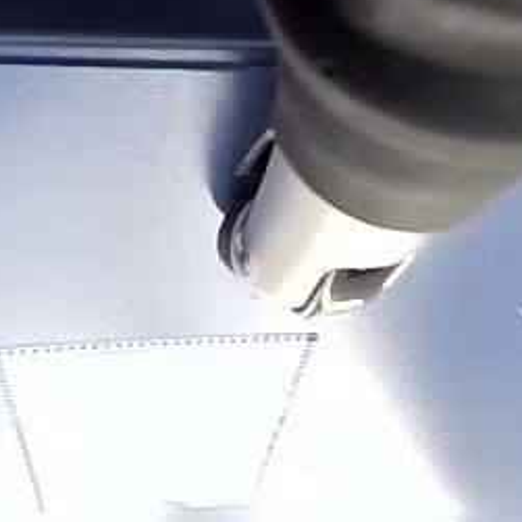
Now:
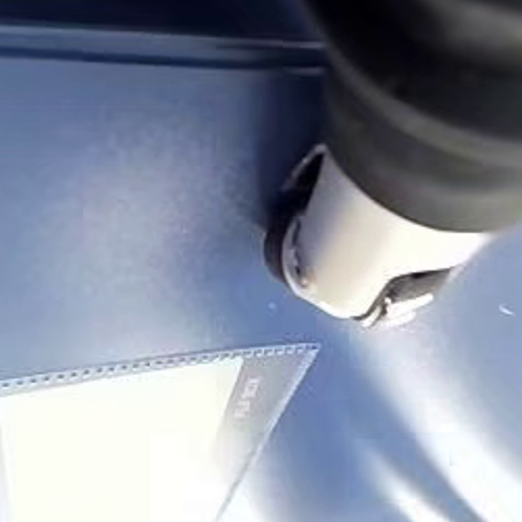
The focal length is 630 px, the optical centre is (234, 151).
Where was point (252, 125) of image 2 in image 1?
moved
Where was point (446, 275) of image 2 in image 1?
on the gripper
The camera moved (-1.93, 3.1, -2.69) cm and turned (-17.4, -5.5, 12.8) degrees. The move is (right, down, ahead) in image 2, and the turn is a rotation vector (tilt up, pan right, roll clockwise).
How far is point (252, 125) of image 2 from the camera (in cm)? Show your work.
In image 1: it moved, so can't triangulate
Depth by eye ≈ 8.7 cm
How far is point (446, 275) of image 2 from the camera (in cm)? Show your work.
In image 1: it moves with the camera, so can't triangulate
Depth by eye ≈ 9.1 cm
